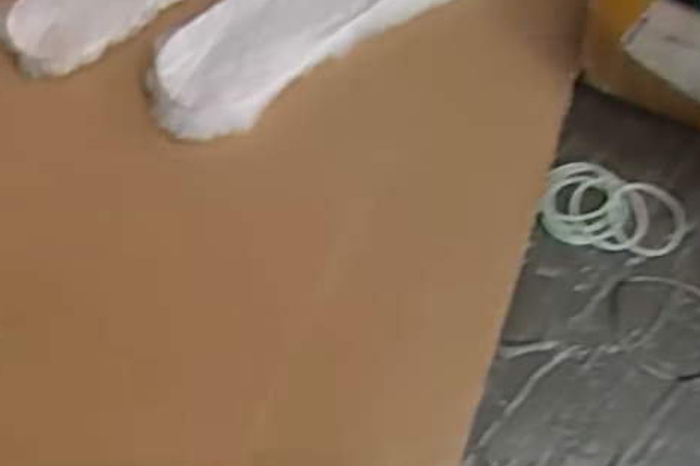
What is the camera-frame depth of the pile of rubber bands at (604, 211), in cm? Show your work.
Edge pixels: (541, 198), (688, 227)
Physical size across the view: about 8.1 cm
Size in the image = sqrt((688 - 541)^2 + (227 - 198)^2) = 150 px
Focal length: about 930 px
Distance from the camera = focal length * physical size / size in the image = 930 * 8.1 / 150 = 50.2 cm
